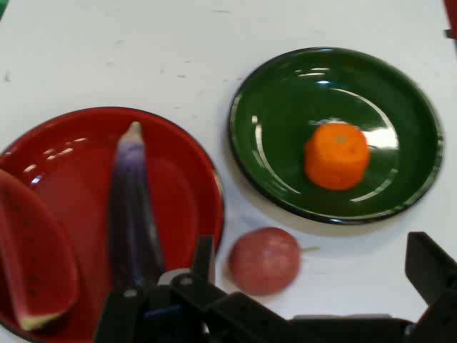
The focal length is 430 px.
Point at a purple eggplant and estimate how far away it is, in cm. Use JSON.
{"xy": [137, 262], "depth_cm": 37.7}
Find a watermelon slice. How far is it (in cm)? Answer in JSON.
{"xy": [38, 262], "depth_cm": 36.0}
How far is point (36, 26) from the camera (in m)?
0.574
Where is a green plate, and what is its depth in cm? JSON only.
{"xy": [305, 88], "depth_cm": 50.5}
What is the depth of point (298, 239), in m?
0.423
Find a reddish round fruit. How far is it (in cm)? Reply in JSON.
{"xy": [264, 260], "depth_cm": 37.0}
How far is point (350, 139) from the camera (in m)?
0.415
